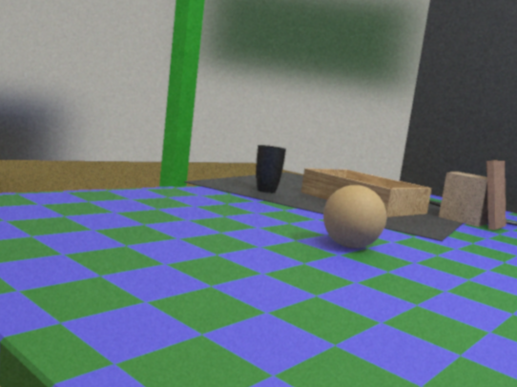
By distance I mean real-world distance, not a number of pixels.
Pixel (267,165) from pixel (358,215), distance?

31 centimetres

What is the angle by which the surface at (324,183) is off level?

90°

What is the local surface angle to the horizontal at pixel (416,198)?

90°

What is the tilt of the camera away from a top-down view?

80°

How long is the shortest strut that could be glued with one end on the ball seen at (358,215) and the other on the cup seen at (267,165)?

25 centimetres

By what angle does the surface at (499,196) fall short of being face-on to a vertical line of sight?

78°

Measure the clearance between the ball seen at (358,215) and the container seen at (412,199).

17 centimetres

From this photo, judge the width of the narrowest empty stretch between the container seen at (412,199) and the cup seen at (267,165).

5 centimetres

